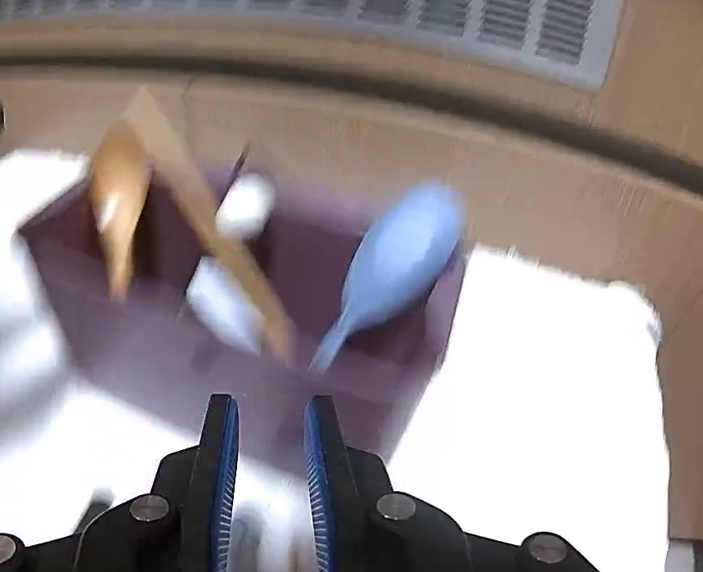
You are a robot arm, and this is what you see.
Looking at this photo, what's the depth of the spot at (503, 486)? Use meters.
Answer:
around 0.240m
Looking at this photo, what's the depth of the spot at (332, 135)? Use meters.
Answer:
around 0.353m
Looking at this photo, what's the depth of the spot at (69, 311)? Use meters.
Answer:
around 0.198m
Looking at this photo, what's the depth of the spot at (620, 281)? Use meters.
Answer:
around 0.366m
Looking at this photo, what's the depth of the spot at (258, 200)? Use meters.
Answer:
around 0.203m
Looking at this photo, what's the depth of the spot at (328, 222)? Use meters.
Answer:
around 0.220m
